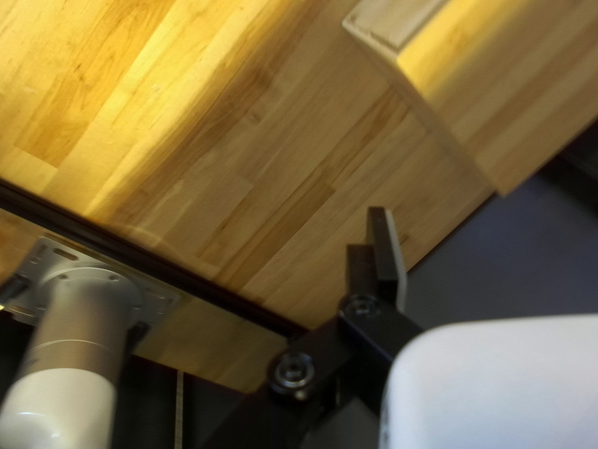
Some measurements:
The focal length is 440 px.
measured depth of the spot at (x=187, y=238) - 58.4 cm
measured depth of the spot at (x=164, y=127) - 49.9 cm
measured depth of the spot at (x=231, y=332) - 69.2 cm
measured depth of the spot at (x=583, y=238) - 52.3 cm
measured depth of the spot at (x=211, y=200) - 56.0 cm
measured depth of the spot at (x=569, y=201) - 56.0 cm
